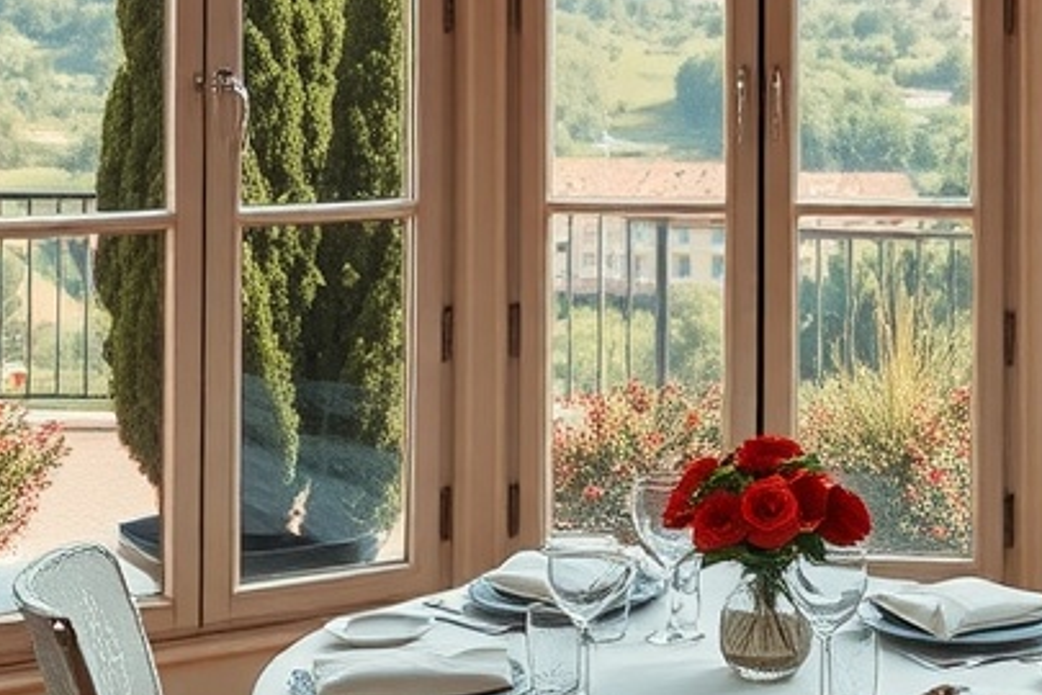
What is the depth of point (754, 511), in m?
2.703
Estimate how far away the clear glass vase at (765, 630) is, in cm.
282.2
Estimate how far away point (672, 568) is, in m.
3.031
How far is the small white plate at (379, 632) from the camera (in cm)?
294.5
